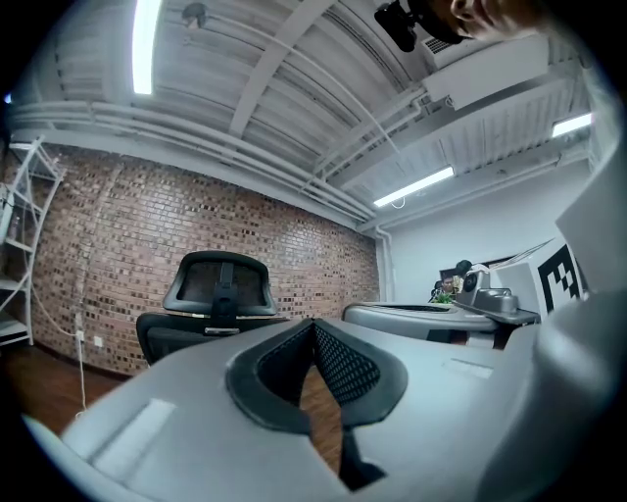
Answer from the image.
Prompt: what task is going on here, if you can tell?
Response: unclear, no obvious task underway

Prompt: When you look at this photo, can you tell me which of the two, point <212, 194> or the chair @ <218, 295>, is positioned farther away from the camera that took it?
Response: Point <212, 194>.

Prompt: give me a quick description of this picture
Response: A fisheye view of a room with a brick wall, a black office chair, a white ceiling with pipes and strip lights, and part of a person's face at the top.

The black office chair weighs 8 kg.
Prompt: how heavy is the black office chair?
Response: 8 kg

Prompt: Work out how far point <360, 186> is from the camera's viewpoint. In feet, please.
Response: 8.4 ft.

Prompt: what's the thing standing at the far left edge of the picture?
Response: It's a white metal frame that looks like a ladder or shelving rack.

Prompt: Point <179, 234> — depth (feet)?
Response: 3.9 ft.

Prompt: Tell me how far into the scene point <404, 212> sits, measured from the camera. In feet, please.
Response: 8.2 ft.

